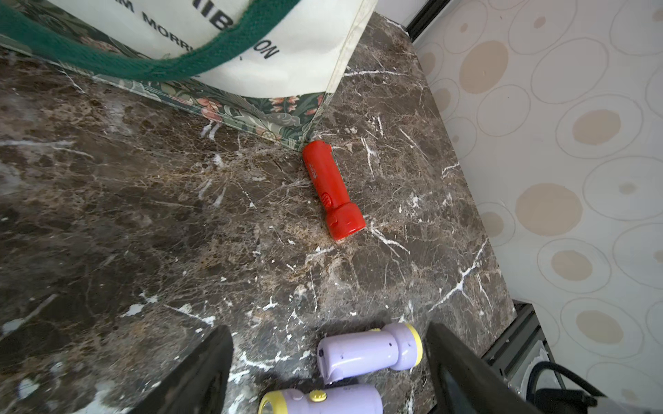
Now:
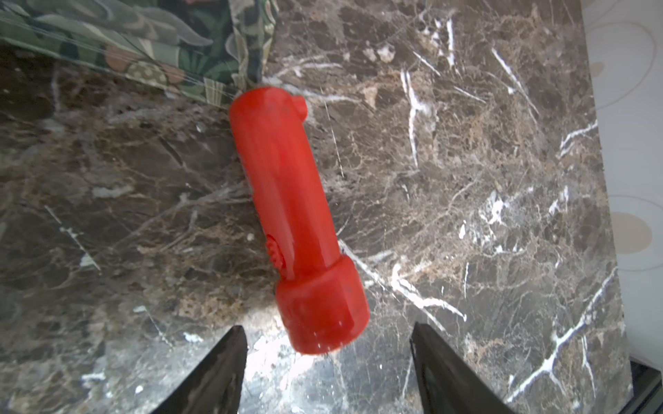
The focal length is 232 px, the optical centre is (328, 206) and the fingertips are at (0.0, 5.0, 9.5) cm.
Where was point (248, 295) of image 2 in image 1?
[311, 226]
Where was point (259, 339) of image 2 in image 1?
[317, 247]
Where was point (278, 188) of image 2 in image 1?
[325, 175]
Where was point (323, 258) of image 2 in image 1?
[345, 199]
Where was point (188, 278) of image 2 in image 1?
[287, 216]
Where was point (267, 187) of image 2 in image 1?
[320, 175]
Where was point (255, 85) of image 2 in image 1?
[308, 140]
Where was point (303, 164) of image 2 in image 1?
[333, 167]
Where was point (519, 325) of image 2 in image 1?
[439, 261]
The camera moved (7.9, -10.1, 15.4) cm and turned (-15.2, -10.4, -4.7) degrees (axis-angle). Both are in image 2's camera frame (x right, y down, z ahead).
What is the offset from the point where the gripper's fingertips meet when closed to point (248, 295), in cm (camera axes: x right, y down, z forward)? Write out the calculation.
Match in image 1: (311, 226)
Lens distortion: small
Corrected for the turn = (311, 226) rotated by (15.2, 10.4, 4.7) degrees = (354, 164)
Shift in y = 164 - 295 = -131 px
Pixels from centre = 164 - 206 = -42 px
Depth = (focal length * move down - pixels from centre * move ahead) / shift = (232 * (-10.1) - (-42) * 15.4) / (-131) = (-2343.2 - (-646.8)) / (-131) = -1696.4 / (-131) = 12.9 cm
Right of the camera ~ -4.4 cm
Down from the camera ~ 4.6 cm
Offset = (right, down, depth) - fingertips = (-4.4, 4.6, 12.9) - (0.0, 5.0, 9.5) = (-4.4, -0.4, 3.4) cm
Between the fingers? no
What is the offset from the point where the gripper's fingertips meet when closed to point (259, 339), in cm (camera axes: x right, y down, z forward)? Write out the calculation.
Match in image 1: (317, 247)
Lens distortion: small
Corrected for the turn = (317, 247) rotated by (15.2, 10.4, 4.7) degrees = (359, 186)
Shift in y = 186 - 339 = -153 px
Pixels from centre = 186 - 206 = -20 px
Depth = (focal length * move down - pixels from centre * move ahead) / shift = (232 * (-10.1) - (-20) * 15.4) / (-153) = (-2343.2 - (-308)) / (-153) = -2035.2 / (-153) = 13.3 cm
Right of the camera ~ -3.9 cm
Down from the camera ~ 7.1 cm
Offset = (right, down, depth) - fingertips = (-3.9, 7.1, 13.3) - (0.0, 5.0, 9.5) = (-3.9, 2.1, 3.8) cm
Between the fingers? no
